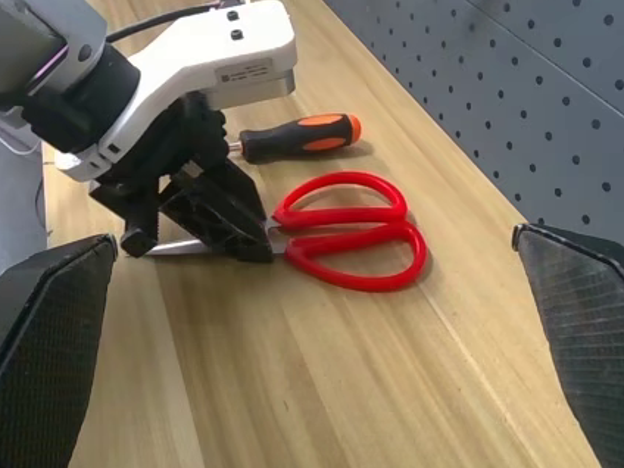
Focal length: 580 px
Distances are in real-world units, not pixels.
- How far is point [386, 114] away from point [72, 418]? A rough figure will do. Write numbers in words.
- sixteen inches
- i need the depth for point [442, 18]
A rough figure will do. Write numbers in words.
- seventeen inches
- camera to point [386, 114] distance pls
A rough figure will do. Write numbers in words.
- eighteen inches
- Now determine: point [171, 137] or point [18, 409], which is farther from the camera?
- point [171, 137]
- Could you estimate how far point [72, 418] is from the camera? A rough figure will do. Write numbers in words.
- three inches
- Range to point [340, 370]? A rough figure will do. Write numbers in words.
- eleven inches
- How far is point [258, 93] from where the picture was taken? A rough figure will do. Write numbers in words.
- ten inches
